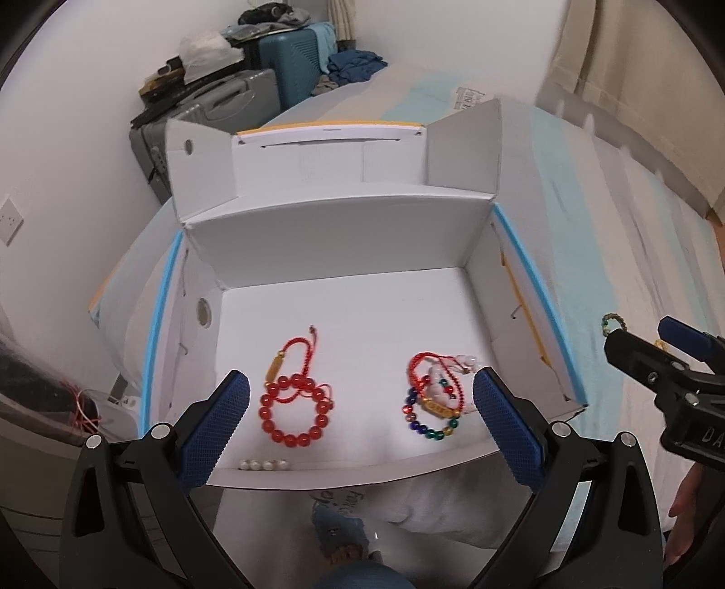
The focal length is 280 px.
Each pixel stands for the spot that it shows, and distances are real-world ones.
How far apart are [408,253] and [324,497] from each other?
30.2 centimetres

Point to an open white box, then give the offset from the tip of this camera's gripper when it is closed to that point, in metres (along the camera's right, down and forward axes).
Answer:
[340,236], offset (-0.021, -0.100, 0.160)

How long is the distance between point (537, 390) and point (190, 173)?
43.1 centimetres

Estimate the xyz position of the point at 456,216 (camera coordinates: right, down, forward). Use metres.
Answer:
(0.106, -0.089, 0.284)

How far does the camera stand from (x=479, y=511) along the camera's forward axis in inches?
8.28

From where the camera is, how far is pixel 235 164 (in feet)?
1.34

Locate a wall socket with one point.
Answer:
[9,222]

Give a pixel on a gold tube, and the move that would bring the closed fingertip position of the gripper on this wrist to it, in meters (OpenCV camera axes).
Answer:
[275, 368], offset (-0.090, 0.040, 0.151)

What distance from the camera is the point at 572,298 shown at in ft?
1.12

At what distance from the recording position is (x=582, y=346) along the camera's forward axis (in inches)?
11.73

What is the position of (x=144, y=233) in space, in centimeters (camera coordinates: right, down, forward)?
(-44.3, -13.3, 43.5)

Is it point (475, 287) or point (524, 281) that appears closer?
point (524, 281)

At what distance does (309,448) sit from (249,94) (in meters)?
0.87

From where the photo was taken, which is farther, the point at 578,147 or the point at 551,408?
the point at 578,147

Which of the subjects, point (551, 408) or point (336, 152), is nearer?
point (551, 408)

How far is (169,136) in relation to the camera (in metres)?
0.20

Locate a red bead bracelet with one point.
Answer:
(295,412)

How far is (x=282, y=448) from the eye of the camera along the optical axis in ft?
0.80

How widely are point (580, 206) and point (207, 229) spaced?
2.404ft

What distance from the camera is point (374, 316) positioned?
322mm

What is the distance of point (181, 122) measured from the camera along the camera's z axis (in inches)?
8.49
